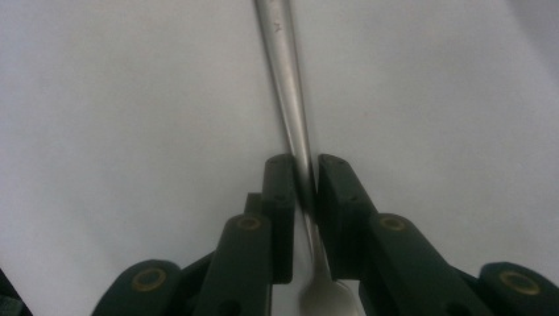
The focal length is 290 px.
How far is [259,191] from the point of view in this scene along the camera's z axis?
11.0 centimetres

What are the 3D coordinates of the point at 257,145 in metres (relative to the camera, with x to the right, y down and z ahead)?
(-0.008, -0.005, 0.111)

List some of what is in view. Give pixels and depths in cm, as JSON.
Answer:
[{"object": "metal utensil", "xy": [284, 79], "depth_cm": 10.3}]

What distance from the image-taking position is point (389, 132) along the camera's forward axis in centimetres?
11.0

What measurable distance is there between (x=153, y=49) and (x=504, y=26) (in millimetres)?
133

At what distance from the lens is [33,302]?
0.376 ft

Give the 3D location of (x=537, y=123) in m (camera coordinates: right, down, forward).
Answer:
(0.098, -0.013, 0.108)

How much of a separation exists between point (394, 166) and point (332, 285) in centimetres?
5.0

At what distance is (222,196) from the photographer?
112 mm

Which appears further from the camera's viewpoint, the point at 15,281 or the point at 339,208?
the point at 15,281

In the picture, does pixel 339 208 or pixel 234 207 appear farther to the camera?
pixel 234 207

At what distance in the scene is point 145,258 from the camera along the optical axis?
11.3 centimetres

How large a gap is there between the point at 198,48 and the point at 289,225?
3.08 inches

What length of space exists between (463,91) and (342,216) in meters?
0.08

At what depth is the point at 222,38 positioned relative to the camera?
0.359 ft

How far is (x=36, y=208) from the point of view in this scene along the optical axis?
0.372 ft

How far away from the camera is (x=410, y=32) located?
108 mm

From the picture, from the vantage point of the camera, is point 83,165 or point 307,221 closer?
point 307,221
